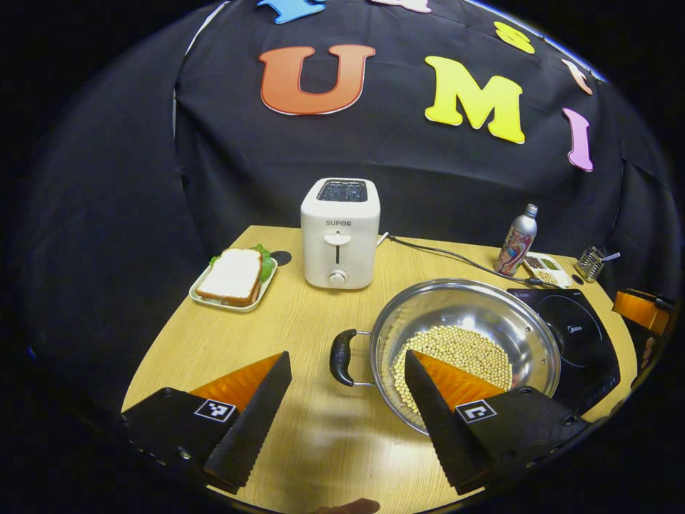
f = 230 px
Query: I'm trying to figure out how much farther back the white toaster @ (339, 232) is than the point at (384, 313). Any idea?
Options: 1.6 centimetres | 0.8 centimetres | 6.5 centimetres | 3.2 centimetres
Result: 6.5 centimetres
Query: I'm trying to figure out how much farther back the point at (327, 108) is than the sandwich @ (233, 278). Any idea?
Options: 22.6 centimetres | 59.0 centimetres | 14.0 centimetres | 36.5 centimetres
Result: 14.0 centimetres
Query: I'm trying to figure out how much farther back the pot @ (470, 314) is than the point at (221, 392). Any idea?
Options: 101.0 centimetres | 46.9 centimetres | 21.7 centimetres
Result: 21.7 centimetres
Query: I'm trying to figure out how much farther back the point at (452, 245) is than the point at (344, 378). Any idea?
Options: 17.2 centimetres | 70.3 centimetres | 34.8 centimetres
Result: 34.8 centimetres
Query: I'm trying to figure out how much farther back the wooden table @ (299, 321) is than the point at (256, 422). Any idea?
Options: 11.6 centimetres | 54.1 centimetres | 5.4 centimetres | 25.1 centimetres
Result: 25.1 centimetres
Query: What's the as-the-crow-flies distance from the pot @ (470, 314) to the sandwich @ (233, 278)?
Options: 64.7 centimetres | 37.9 centimetres | 22.2 centimetres
Result: 37.9 centimetres
Query: Distance between the wooden table @ (299, 321) and the point at (327, 108) please
Options: 87.9 centimetres | 57.2 centimetres
Result: 57.2 centimetres
Query: depth of the point at (457, 341)
Options: 27.7 centimetres | 49.6 centimetres
Result: 27.7 centimetres
